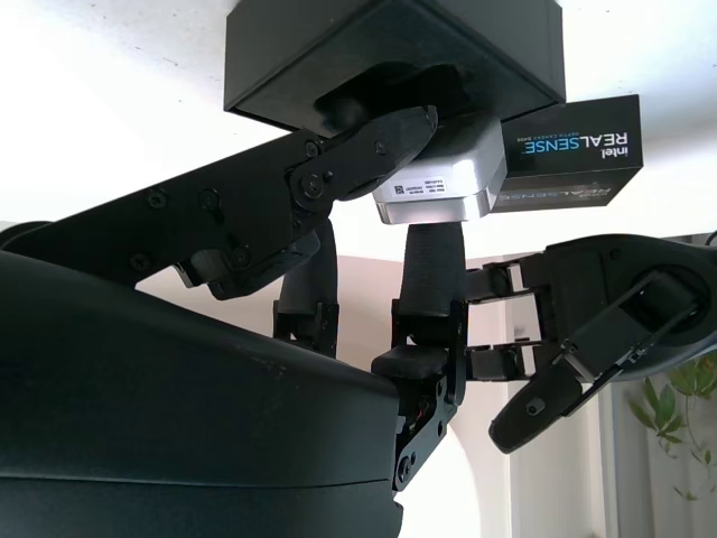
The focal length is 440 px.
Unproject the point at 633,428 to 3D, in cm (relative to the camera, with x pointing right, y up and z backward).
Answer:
(122.0, -73.0, -200.1)

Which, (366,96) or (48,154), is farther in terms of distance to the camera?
(48,154)

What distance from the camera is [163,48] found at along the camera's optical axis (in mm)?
188

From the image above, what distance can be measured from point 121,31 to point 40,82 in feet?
0.241

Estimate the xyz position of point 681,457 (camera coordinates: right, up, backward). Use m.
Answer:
(1.415, -0.848, -1.964)

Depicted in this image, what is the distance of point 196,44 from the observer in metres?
0.185

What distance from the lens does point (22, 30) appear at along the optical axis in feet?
0.578

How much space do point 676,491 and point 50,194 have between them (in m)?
2.535

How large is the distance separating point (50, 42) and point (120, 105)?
0.191 ft

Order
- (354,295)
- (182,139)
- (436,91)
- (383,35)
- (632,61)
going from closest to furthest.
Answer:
(383,35) < (436,91) < (632,61) < (182,139) < (354,295)

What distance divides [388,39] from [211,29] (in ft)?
0.311

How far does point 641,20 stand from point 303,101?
0.138 m

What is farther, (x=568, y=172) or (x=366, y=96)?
(x=568, y=172)

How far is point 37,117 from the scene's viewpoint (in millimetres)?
254

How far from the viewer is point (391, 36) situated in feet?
0.389

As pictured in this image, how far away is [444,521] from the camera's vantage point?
42.48 inches

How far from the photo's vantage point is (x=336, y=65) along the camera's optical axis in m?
0.132

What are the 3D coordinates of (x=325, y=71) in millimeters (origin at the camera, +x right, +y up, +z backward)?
(-13, 61, -135)

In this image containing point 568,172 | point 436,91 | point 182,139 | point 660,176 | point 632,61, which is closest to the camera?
point 436,91

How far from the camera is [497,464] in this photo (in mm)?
1311

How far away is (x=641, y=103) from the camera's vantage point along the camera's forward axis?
0.239 meters

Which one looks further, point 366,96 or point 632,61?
point 632,61

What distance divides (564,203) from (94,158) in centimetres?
33.8
